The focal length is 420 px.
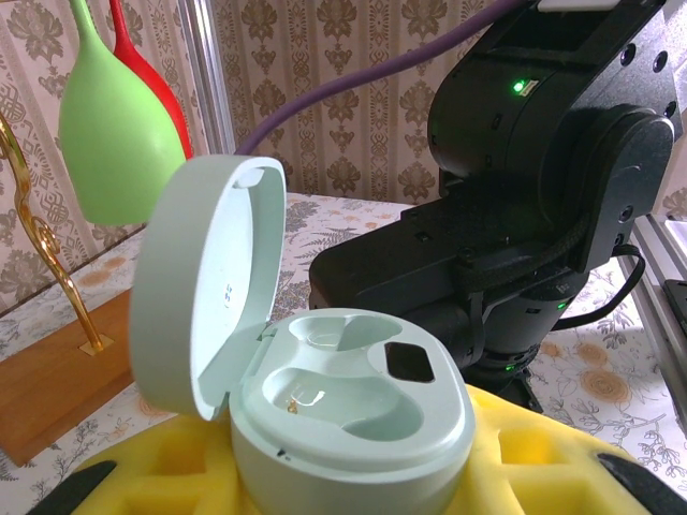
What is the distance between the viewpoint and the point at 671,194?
2.080 ft

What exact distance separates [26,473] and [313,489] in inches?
15.36

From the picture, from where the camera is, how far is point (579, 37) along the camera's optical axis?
0.477 ft

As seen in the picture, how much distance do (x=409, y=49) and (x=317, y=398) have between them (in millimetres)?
693

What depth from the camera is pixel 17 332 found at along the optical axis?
47.0 cm

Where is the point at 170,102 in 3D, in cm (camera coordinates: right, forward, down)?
(-16.0, 37.6, -14.1)

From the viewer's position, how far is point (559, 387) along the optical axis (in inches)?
14.69

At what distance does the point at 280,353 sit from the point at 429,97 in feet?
2.23

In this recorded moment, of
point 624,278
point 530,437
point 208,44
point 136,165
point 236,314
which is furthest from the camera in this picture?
point 208,44

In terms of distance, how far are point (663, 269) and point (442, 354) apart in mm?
589

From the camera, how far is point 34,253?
21.21 inches

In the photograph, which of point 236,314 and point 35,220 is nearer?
point 236,314

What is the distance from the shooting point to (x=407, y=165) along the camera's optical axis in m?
0.75

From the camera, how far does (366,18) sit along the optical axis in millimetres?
655

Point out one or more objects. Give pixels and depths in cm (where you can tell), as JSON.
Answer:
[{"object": "lid", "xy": [210, 291]}, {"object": "pale green charging case", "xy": [354, 420], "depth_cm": 6.4}]

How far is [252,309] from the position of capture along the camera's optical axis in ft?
0.33

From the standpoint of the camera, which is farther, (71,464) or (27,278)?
(27,278)

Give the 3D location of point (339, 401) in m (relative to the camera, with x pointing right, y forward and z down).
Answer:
(-0.001, 0.067, 0.023)
